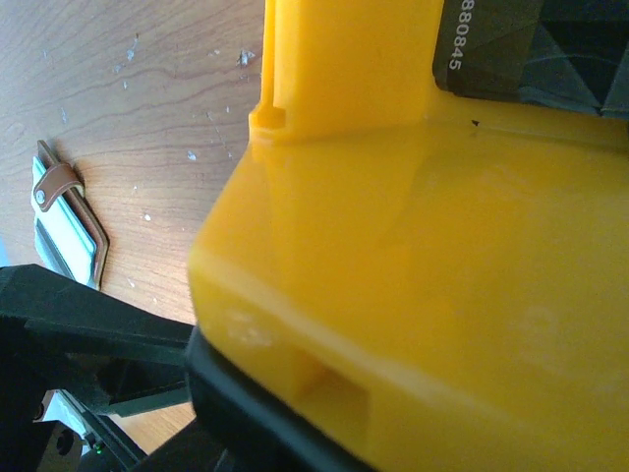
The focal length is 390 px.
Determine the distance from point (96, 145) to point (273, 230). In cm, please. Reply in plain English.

A string stretched from point (96, 145) to point (273, 230) would measure 22.3 cm.

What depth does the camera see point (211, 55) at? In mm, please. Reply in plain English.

From the viewpoint of this photo, point (211, 55) is 142 mm away.

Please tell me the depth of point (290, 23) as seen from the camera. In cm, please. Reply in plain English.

Measured from the camera, point (290, 23) is 7.6 cm away.

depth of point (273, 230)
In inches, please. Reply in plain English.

Looking through the camera, point (273, 230) is about 2.4 in away.

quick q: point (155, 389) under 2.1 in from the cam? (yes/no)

no

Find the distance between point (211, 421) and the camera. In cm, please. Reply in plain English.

The estimated depth of point (211, 421) from the camera is 5.8 cm.

